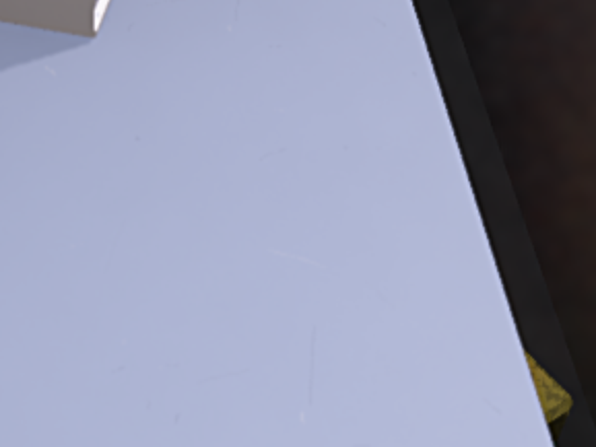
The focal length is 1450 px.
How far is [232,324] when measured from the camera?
0.784 feet

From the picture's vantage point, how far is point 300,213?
0.255 m

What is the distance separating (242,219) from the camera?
0.253 m

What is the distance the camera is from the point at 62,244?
0.808ft

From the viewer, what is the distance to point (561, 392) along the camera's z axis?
0.378 metres

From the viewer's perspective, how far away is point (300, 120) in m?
0.270

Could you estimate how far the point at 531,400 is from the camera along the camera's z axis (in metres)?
0.235

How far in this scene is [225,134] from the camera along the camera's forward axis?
26.6 centimetres
